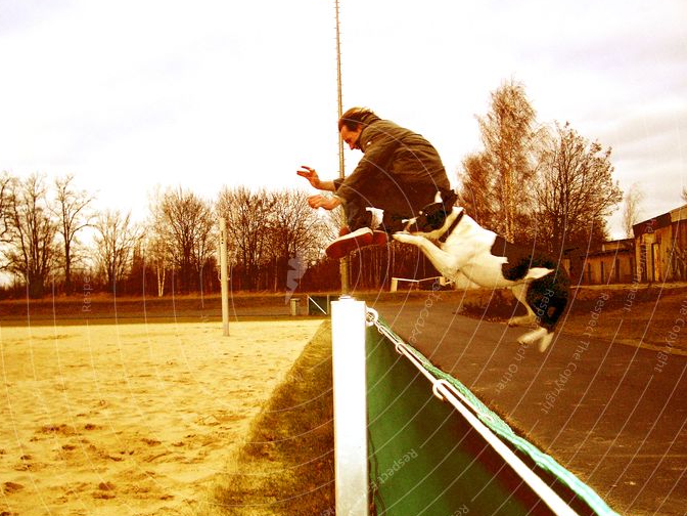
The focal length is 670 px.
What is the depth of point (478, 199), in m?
3.060
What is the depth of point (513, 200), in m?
2.989
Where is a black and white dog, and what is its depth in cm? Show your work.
Position in the image: (491, 264)
Edges: (415, 217), (560, 311)
Span in the image = √((560 - 415)² + (311 - 217)²) = 173 px
Physical span ≈ 73.3 cm
Distance from the camera = focal length · physical span / span in the image = 670 · 73.3 / 173 = 283.9 cm
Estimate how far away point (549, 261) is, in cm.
273.0
